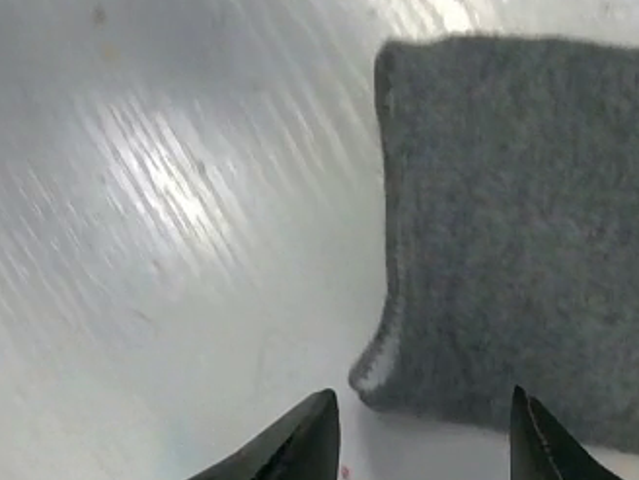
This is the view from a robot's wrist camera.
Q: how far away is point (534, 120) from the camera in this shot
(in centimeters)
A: 15.8 cm
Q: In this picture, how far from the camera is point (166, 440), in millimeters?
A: 175 mm
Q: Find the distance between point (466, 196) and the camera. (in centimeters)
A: 16.1 cm
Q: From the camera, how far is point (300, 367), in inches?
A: 6.7 in
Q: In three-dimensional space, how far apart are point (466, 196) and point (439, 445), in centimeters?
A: 5.5 cm
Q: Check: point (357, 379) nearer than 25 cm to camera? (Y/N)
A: Y
